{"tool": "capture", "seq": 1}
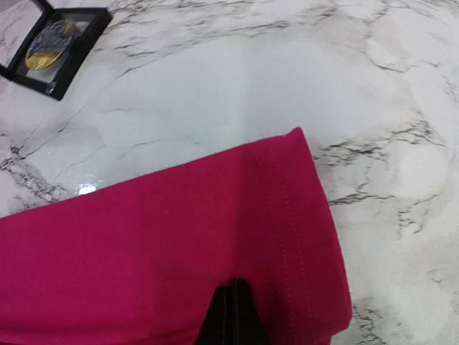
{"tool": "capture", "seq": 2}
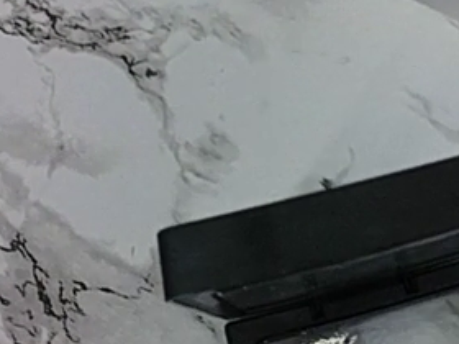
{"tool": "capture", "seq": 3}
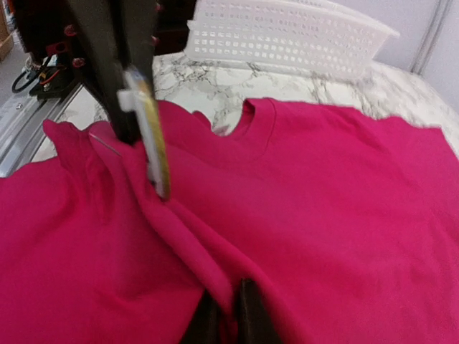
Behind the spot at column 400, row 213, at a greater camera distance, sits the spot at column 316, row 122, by 59 millimeters.
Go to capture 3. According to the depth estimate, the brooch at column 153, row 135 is 63 millimeters from the camera.
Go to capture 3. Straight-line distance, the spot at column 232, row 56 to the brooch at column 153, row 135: 305 millimeters.
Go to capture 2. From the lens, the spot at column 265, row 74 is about 171 millimeters away.
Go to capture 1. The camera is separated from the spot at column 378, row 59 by 107 millimeters.
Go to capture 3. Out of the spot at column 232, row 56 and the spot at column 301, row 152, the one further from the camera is the spot at column 232, row 56.
